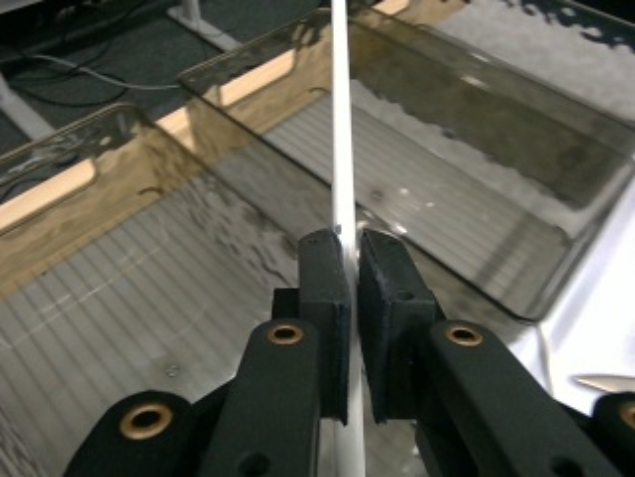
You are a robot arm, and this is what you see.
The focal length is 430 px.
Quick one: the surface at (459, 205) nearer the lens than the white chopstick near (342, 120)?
No

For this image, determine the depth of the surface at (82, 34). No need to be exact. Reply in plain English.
Somewhere near 158 cm.

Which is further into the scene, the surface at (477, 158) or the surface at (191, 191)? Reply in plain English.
The surface at (477, 158) is more distant.

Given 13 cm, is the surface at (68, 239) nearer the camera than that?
No

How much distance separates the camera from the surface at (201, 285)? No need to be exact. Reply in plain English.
Close to 28 cm.

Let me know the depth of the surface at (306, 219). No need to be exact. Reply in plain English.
I'd say 27 cm.

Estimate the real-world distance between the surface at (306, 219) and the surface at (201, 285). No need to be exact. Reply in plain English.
The distance is about 8 cm.

